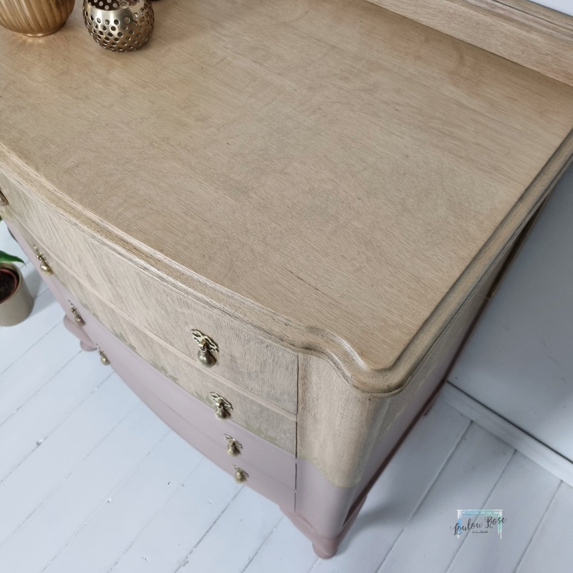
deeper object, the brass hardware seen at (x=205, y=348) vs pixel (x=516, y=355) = pixel (x=516, y=355)
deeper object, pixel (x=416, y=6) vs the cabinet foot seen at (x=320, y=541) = cabinet foot seen at (x=320, y=541)
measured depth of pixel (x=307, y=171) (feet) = 3.7
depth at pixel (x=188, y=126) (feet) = 3.8
